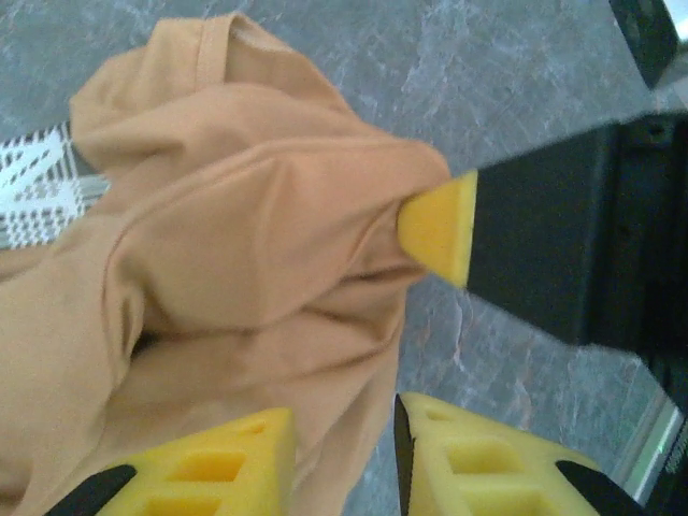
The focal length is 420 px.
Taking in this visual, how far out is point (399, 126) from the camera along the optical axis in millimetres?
256

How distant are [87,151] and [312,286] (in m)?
0.107

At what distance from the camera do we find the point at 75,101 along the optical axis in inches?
6.97

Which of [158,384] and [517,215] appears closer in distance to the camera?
[517,215]

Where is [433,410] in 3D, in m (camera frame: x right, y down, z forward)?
(0.019, 0.030, 0.083)

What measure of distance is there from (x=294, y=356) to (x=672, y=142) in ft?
0.446

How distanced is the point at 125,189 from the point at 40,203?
0.038m

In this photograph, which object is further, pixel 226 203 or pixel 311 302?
pixel 311 302

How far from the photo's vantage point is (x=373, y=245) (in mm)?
158

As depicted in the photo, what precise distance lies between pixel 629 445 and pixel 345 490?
8.98 inches

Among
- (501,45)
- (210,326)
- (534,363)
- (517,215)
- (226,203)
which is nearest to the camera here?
(517,215)

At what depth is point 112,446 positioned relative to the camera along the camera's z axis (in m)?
0.161

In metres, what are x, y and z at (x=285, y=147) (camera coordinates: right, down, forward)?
(-0.019, -0.039, 0.148)

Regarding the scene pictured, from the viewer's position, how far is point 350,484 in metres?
0.181

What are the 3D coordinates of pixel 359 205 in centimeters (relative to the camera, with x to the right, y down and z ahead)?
(0.7, -1.9, 14.8)

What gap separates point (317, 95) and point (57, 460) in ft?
0.642

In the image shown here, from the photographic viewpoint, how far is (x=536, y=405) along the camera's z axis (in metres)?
0.264

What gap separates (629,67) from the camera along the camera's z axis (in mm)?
354

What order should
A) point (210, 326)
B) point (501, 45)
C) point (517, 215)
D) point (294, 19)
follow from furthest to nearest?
point (501, 45), point (294, 19), point (210, 326), point (517, 215)

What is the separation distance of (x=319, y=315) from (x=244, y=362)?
35 mm

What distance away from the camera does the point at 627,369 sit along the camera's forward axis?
298 mm

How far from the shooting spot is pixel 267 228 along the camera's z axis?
0.483 feet

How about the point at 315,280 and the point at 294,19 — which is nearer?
the point at 315,280
